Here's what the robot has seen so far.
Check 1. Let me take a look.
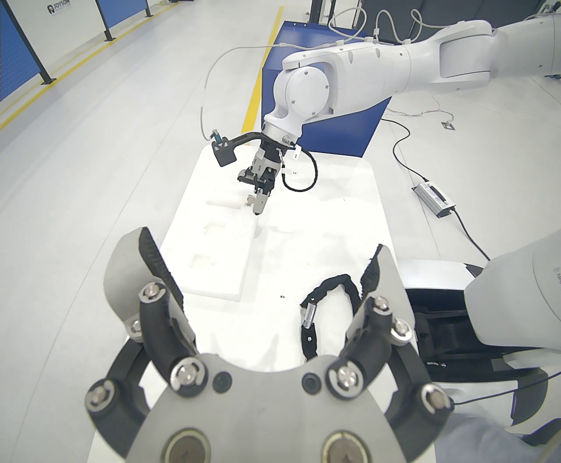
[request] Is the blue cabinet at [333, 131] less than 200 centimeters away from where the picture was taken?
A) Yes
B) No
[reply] A)
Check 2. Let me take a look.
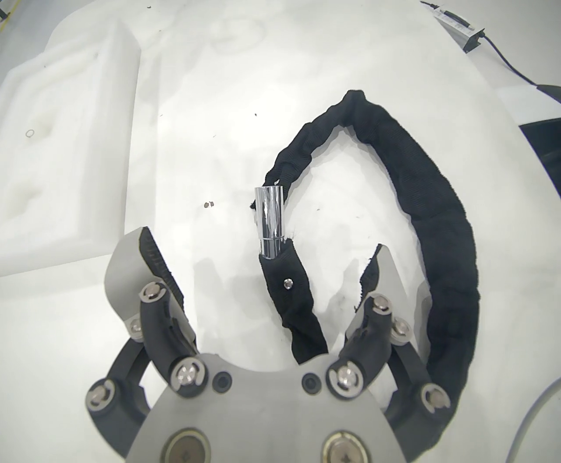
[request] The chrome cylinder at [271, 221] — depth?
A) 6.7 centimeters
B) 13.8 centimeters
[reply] B)
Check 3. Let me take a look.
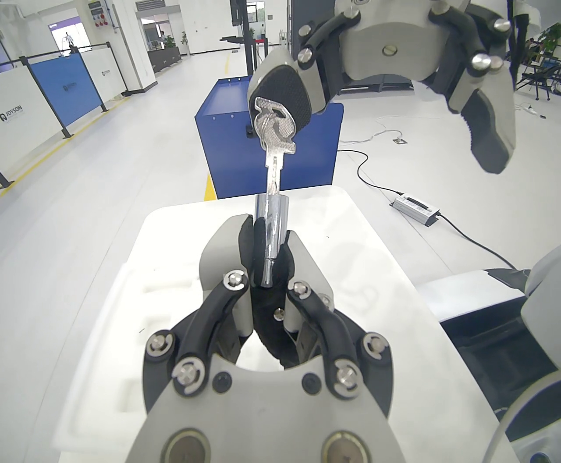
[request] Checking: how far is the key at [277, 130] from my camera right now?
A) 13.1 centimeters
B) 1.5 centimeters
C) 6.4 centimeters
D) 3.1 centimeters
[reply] A)
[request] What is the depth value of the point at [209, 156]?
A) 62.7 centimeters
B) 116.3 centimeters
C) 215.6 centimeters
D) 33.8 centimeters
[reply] A)
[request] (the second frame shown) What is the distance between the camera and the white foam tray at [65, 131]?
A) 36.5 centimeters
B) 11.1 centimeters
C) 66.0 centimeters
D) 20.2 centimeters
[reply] D)
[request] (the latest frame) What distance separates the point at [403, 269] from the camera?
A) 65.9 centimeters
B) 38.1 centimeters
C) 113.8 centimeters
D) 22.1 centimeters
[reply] C)
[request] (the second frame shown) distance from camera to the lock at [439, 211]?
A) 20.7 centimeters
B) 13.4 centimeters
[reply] B)
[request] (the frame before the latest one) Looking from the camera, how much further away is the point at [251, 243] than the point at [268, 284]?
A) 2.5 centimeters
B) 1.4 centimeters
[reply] A)
